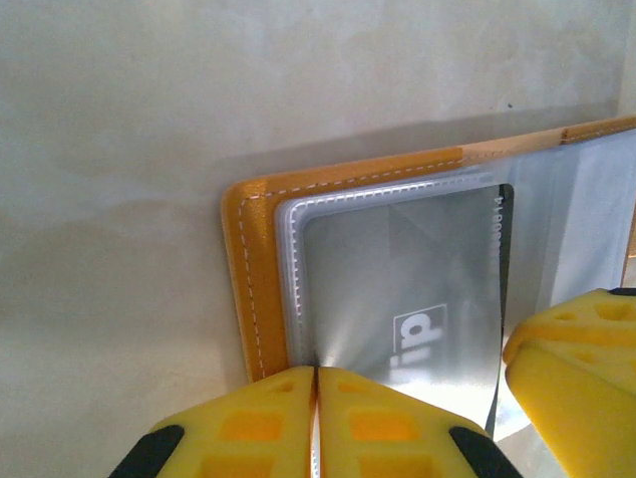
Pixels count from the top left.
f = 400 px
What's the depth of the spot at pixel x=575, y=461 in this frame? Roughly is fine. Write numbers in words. Four inches
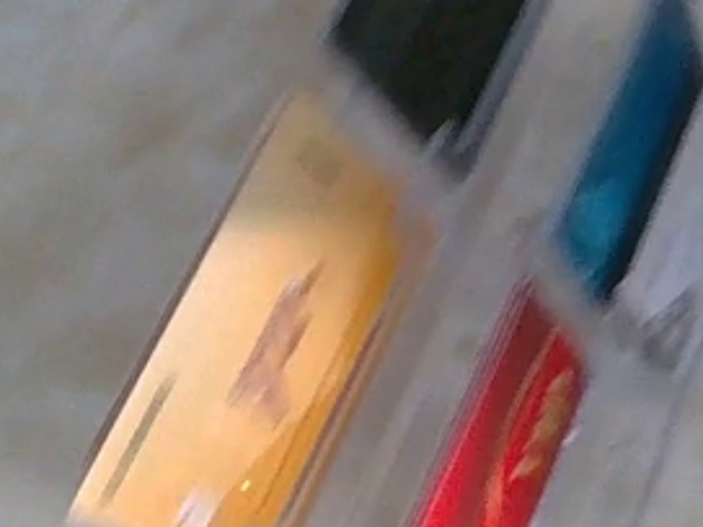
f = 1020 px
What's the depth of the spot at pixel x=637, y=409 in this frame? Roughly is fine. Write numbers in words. Twelve inches
